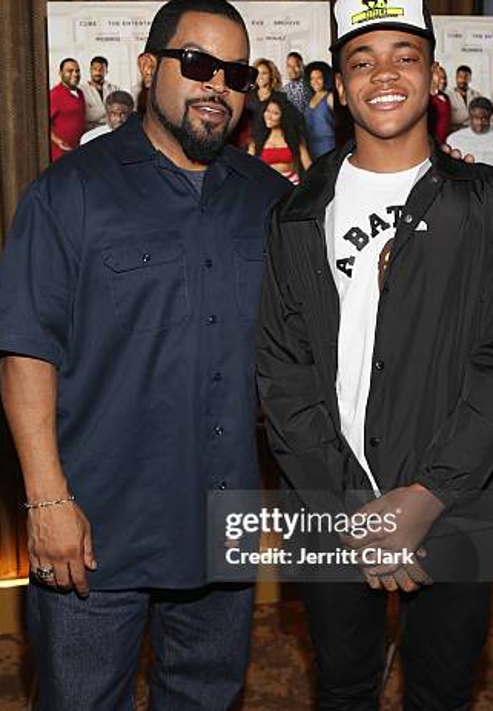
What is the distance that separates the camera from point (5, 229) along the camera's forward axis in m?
3.36

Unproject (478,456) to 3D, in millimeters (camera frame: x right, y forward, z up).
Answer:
(466, 1912, -204)

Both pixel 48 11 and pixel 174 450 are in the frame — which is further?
pixel 48 11

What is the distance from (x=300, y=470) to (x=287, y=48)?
1659 mm

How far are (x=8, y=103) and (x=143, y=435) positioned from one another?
170 centimetres

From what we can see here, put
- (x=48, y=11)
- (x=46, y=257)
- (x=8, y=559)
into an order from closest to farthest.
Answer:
(x=46, y=257)
(x=48, y=11)
(x=8, y=559)

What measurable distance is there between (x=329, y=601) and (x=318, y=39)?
1903 millimetres

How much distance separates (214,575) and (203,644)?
19 cm

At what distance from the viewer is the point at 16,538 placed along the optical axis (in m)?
3.54

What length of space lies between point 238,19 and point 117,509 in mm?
1065

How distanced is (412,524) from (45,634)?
0.80 m

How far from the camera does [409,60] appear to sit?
196 cm

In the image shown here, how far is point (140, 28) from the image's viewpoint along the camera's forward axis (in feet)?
9.97

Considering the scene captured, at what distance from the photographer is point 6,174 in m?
3.30

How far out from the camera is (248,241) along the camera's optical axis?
208cm

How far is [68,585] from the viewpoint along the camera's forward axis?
76.9 inches

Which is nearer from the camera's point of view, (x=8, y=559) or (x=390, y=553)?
(x=390, y=553)

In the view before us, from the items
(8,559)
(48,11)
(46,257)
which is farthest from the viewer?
(8,559)

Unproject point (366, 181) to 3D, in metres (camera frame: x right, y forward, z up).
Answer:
(0.25, 2.01, 0.36)

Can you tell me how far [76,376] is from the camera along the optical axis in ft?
6.51

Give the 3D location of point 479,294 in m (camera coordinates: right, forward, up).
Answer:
(0.47, 1.94, 0.12)

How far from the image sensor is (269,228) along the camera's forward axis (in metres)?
2.08
